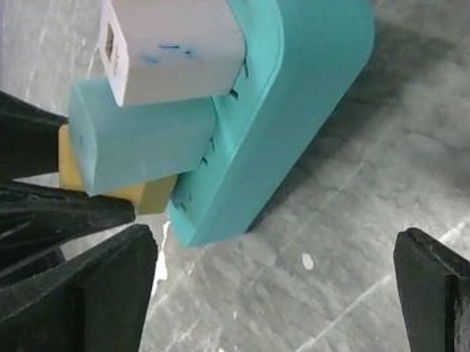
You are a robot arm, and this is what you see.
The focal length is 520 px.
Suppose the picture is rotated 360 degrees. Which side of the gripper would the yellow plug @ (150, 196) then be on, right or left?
Left.
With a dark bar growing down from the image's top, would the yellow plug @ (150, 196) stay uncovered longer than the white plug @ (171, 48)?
Yes.
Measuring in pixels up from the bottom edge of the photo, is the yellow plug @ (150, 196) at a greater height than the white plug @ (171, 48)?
No.
